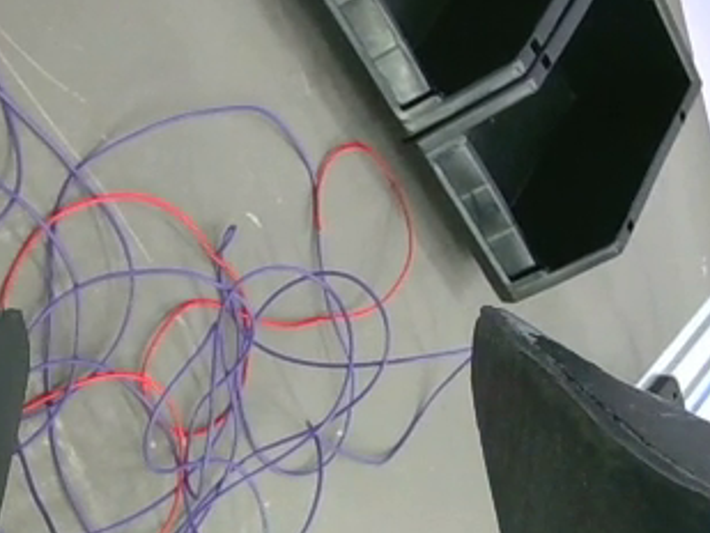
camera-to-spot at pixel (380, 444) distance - 47.9 cm
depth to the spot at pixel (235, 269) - 40.7 cm
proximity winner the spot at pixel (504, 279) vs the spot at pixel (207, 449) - the spot at pixel (207, 449)
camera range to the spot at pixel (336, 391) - 45.4 cm
